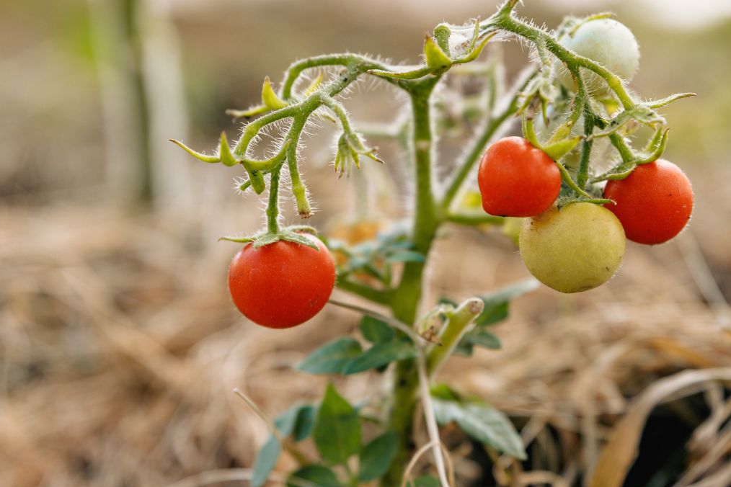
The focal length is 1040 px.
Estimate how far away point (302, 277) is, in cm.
24.0
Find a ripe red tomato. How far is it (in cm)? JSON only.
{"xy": [281, 282], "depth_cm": 24.0}
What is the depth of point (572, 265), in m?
0.234
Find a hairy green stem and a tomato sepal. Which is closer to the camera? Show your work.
Hairy green stem: at (411, 282), depth ≈ 30.1 cm
Tomato sepal: at (279, 236), depth ≈ 24.6 cm
Depths: 24.6 < 30.1
Answer: tomato sepal
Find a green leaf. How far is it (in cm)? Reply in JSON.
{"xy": [481, 423], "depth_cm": 28.8}
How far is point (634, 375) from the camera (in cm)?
38.3
